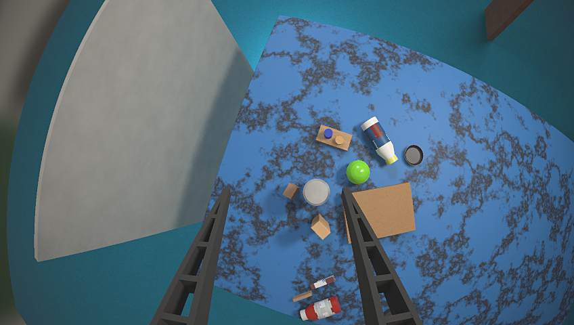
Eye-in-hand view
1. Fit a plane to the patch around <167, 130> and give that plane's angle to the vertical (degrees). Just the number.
0
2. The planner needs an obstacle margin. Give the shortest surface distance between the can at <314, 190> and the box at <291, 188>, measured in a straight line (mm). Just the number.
17
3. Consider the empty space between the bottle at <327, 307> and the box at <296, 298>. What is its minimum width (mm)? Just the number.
22
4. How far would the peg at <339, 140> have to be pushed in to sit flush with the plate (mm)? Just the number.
10
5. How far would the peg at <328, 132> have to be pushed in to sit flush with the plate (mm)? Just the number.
25
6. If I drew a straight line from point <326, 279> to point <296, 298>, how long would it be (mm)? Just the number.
92
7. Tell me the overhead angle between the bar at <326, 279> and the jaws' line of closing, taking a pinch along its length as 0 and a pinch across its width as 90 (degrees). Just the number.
23
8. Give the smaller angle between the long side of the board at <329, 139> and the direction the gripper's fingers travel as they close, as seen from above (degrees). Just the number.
20
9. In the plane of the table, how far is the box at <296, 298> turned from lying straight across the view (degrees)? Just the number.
25
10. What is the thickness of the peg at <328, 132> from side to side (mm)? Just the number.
21
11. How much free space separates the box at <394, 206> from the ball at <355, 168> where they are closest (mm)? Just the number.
18
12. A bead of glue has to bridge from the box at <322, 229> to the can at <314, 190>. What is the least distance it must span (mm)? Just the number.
31
